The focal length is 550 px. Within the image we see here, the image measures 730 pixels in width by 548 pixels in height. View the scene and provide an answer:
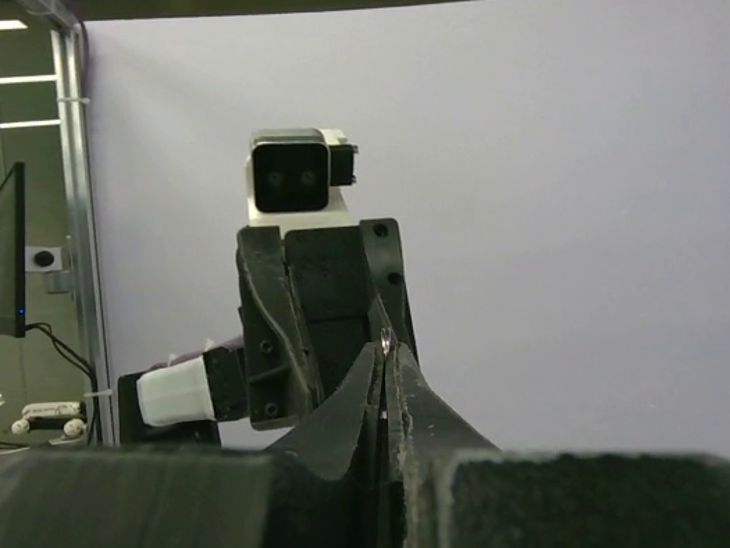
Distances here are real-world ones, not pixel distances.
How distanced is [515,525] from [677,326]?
3.019ft

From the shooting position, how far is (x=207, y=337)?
810 millimetres

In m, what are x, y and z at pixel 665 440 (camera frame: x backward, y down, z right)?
(-0.814, 0.258, 0.466)

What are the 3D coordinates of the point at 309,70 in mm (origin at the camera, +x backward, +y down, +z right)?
(-823, -304, -83)

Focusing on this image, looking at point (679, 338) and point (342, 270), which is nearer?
point (342, 270)

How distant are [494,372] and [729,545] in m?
0.818

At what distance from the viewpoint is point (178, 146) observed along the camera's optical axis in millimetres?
819

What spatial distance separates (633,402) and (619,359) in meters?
0.071

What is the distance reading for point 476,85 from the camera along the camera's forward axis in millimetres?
822

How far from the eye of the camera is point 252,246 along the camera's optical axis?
0.272 m

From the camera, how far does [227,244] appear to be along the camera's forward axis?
81.2 cm

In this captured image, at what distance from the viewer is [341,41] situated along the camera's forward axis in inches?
32.42

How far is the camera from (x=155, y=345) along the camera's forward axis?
0.810m

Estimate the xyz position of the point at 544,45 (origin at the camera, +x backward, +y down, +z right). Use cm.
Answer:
(-82.2, -35.0, 27.4)

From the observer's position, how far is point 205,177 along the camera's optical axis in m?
0.817

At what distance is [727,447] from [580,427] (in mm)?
239

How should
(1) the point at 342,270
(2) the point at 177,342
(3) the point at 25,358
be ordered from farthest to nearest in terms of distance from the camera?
(3) the point at 25,358
(2) the point at 177,342
(1) the point at 342,270

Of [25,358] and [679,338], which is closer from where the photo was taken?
[679,338]

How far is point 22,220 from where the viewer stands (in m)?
0.644

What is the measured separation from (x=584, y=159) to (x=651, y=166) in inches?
4.16

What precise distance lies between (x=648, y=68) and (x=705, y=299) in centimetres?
36.8

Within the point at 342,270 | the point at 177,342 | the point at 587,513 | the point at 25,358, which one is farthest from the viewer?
the point at 25,358
